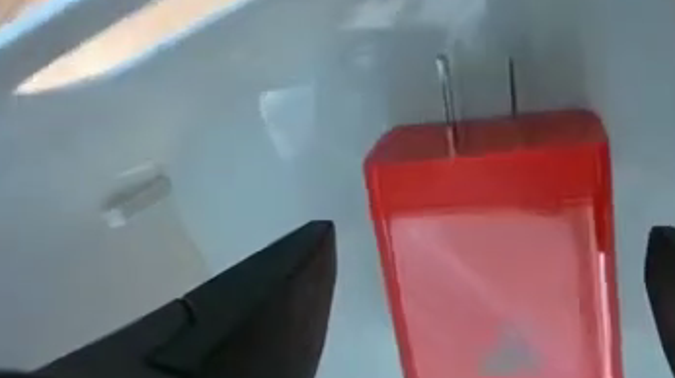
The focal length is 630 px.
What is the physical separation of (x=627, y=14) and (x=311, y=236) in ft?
0.261

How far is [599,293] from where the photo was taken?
110 millimetres

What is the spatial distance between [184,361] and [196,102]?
0.099m

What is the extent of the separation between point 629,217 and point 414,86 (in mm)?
57

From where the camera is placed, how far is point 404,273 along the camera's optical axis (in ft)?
0.397

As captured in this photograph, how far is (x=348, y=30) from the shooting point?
0.455 ft

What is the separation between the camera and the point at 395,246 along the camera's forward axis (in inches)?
4.71

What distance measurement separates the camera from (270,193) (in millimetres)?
157

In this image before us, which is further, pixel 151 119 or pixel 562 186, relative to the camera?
pixel 151 119

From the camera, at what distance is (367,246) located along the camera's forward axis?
6.12 inches

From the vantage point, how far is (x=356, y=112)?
0.475 ft

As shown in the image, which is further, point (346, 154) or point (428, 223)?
point (346, 154)

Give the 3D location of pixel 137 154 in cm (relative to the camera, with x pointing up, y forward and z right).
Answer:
(0.9, 16.1, -4.7)

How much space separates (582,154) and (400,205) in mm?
34

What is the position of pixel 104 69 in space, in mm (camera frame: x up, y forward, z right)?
(29, 158, -55)

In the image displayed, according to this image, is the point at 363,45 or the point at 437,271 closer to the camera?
the point at 437,271

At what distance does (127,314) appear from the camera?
0.490ft

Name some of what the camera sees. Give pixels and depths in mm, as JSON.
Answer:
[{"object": "red plug block", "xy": [496, 262], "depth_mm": 114}]
